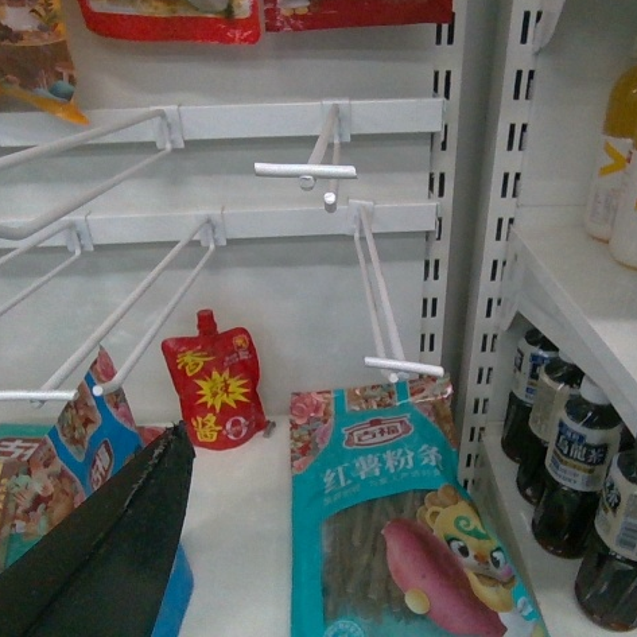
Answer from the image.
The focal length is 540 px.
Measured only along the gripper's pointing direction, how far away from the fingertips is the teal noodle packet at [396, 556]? 21.5 cm.
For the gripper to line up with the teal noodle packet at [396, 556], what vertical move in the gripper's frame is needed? Down: 32.5 cm.
